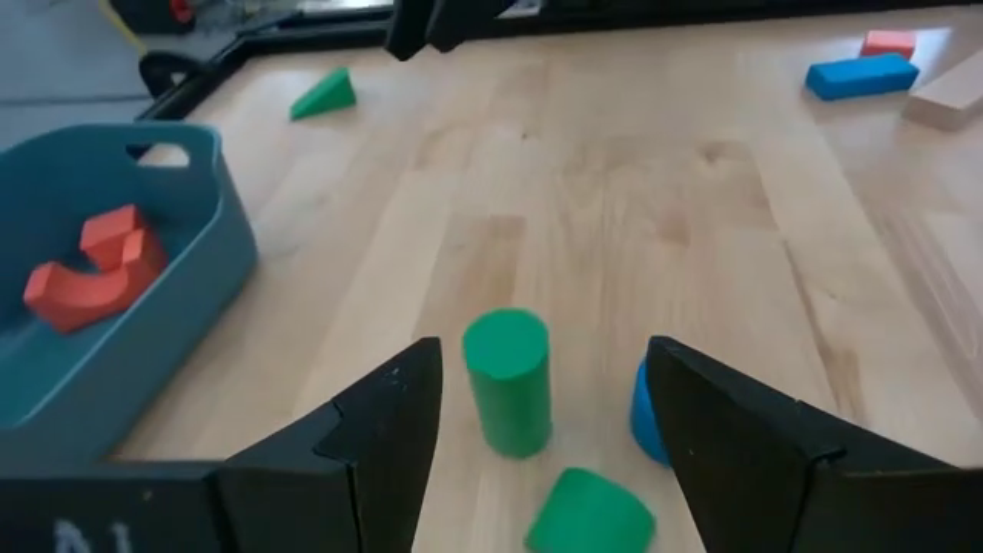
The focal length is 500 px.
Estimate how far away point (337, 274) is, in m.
0.291
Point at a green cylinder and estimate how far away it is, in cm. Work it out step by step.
Location: (507, 338)
Opposite edges: (472, 384), (548, 381)
Span in pixels = √((548 − 472)² + (384 − 381)²) = 76 px
Real span ≈ 2.6 cm
Depth = focal length × real span / span in pixels = 500 × 2.6 / 76 = 17.1 cm
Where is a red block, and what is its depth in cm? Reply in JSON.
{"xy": [885, 40], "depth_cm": 36.9}
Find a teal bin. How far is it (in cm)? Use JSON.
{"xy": [83, 377], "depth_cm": 19.8}
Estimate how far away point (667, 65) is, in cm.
41.5
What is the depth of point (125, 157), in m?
0.298
